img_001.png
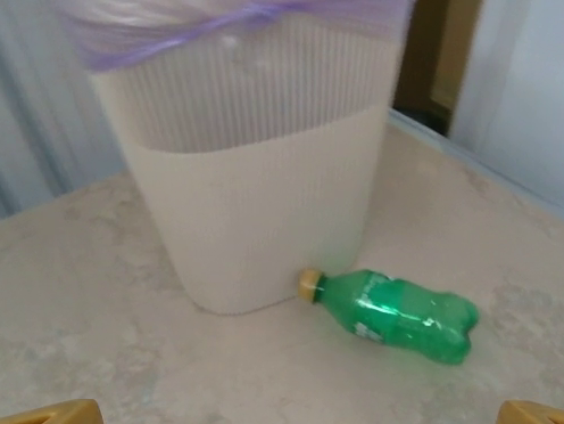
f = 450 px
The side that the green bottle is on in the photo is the right.
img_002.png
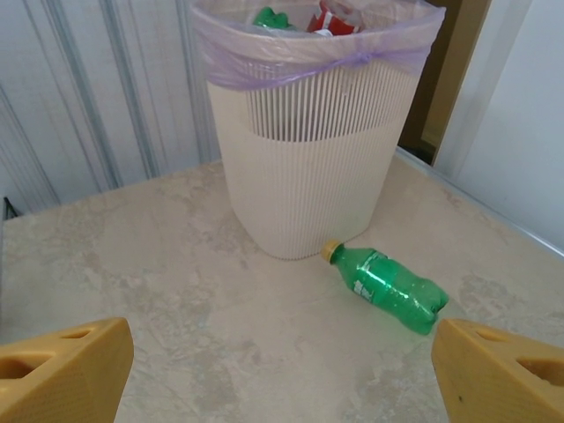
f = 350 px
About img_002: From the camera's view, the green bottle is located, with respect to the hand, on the right.
